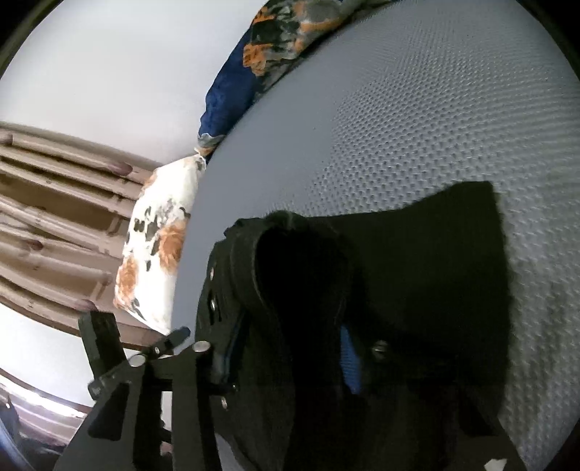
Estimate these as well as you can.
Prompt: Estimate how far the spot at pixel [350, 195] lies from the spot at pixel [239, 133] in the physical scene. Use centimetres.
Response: 39.6

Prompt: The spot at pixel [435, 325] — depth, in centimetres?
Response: 7.4

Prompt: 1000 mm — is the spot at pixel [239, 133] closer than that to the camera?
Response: Yep.

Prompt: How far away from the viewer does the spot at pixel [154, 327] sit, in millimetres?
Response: 621

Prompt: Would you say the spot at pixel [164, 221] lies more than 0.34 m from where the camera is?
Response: Yep.

